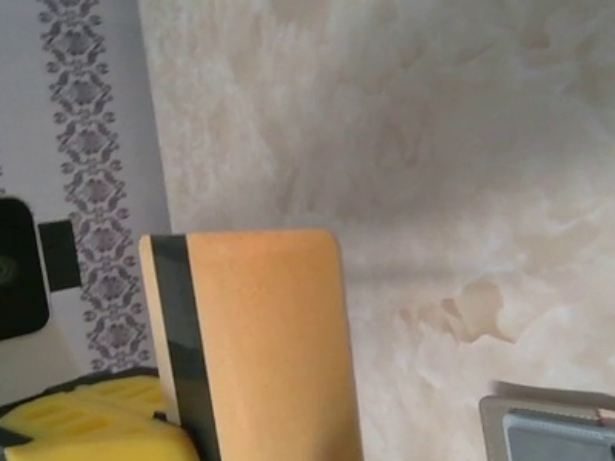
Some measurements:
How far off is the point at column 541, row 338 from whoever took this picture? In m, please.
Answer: 0.221 meters
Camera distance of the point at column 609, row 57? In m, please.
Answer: 0.188 meters
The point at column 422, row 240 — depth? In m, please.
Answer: 0.284 meters
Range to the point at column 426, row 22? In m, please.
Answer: 0.267 meters
